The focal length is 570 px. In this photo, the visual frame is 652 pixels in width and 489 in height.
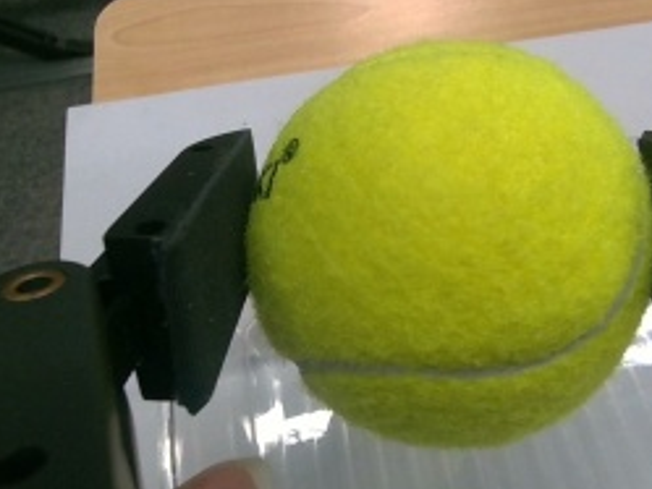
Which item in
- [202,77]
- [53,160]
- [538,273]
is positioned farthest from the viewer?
[53,160]

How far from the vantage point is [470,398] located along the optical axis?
82mm

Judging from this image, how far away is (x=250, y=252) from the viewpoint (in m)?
0.101

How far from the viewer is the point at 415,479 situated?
0.178 metres

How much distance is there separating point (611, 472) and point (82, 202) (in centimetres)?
22.0

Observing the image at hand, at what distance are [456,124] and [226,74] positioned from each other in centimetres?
24.1

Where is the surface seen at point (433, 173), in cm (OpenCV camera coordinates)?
(1.5, -1.0, 7.8)

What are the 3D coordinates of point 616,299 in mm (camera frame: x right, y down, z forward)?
(44, 8, 82)

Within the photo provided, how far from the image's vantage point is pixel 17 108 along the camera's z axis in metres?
1.148

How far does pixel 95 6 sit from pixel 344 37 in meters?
1.142

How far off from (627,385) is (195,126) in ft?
0.667

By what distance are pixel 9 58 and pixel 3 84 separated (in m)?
0.068

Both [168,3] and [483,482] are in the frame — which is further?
[168,3]

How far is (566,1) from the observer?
1.001 ft

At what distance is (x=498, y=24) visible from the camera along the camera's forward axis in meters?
0.301

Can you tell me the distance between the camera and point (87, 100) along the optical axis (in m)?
1.147

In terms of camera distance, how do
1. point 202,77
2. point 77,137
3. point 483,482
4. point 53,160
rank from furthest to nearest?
point 53,160
point 202,77
point 77,137
point 483,482

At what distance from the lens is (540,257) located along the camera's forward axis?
7.6 centimetres

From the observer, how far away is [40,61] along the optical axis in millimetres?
1200

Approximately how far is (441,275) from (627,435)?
142 millimetres

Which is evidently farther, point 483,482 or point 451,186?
point 483,482

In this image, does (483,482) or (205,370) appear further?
(483,482)

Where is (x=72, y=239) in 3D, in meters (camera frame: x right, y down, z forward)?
(-0.097, -0.002, 0.235)
